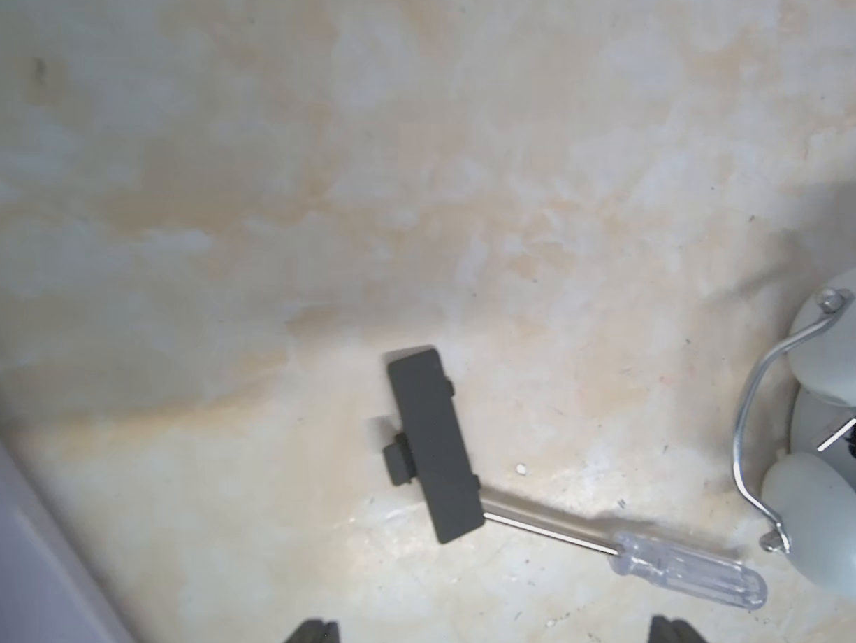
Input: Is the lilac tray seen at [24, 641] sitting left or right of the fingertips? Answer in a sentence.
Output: In the photo, the lilac tray is found to the left of the gripper.
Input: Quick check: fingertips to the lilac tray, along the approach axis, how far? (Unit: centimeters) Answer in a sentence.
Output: Measured along the approach axis, the fingertips are short of the lilac tray by 1.9 cm.
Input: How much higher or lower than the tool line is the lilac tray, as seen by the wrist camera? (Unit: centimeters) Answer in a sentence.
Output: On the wrist cam picture, the lilac tray is away from where the fingers aim, vertically, by 3.2 cm down.
